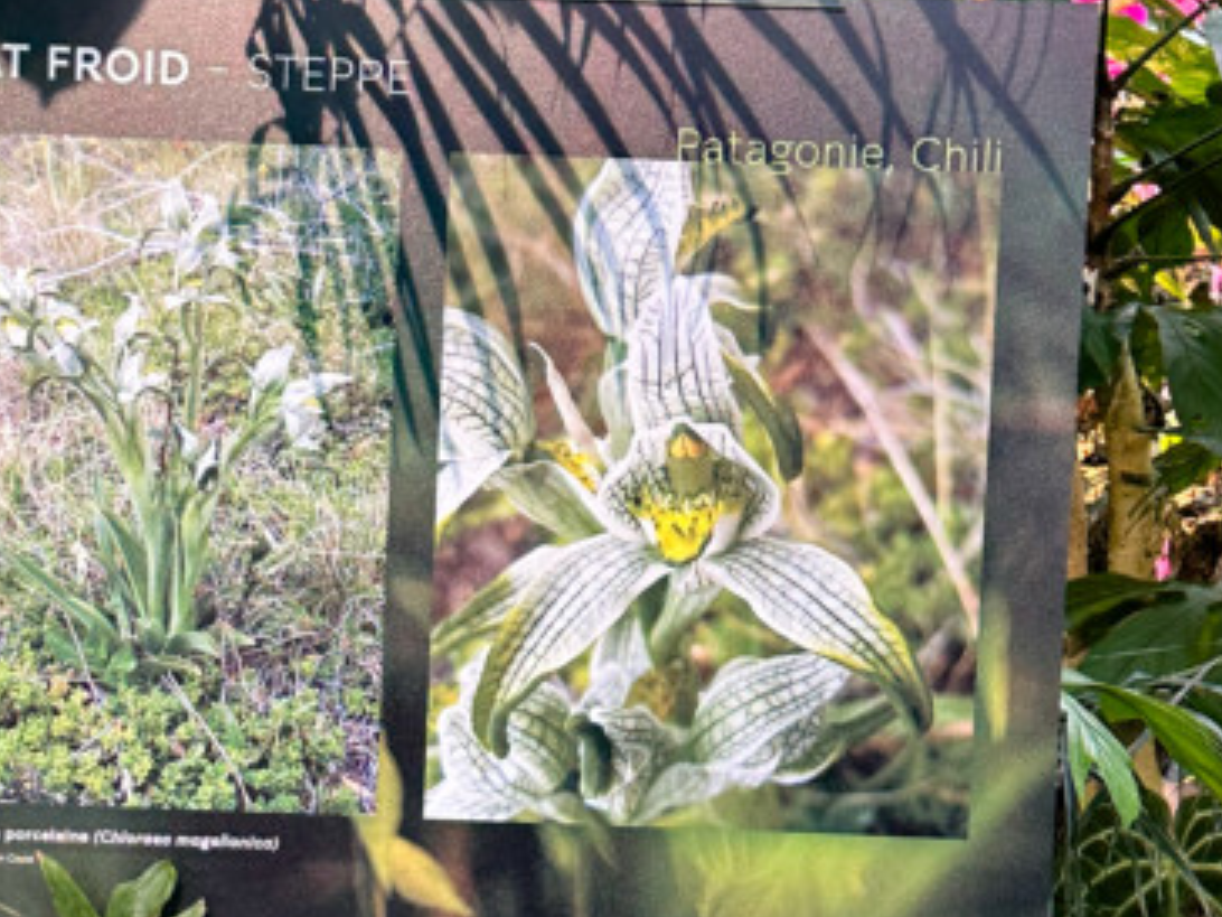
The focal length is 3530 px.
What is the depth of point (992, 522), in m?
1.587
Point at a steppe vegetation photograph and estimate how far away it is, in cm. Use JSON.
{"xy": [115, 471], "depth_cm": 158.3}
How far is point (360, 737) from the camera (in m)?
1.586
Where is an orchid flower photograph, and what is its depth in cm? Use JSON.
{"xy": [710, 498], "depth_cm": 158.2}
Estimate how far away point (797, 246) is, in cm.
158.2
